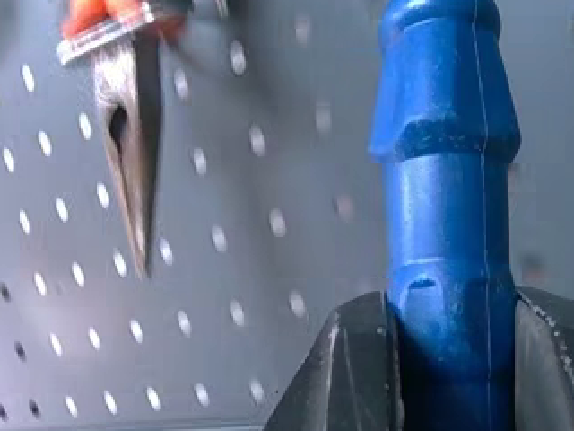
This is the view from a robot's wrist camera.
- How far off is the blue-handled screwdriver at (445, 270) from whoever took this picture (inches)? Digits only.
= 3
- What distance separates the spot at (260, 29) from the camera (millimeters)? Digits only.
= 209
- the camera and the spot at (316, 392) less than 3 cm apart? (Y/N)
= N.
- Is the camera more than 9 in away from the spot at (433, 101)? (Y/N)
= N.
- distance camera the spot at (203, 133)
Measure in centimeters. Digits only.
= 23
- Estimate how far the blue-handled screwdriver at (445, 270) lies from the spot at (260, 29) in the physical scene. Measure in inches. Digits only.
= 5
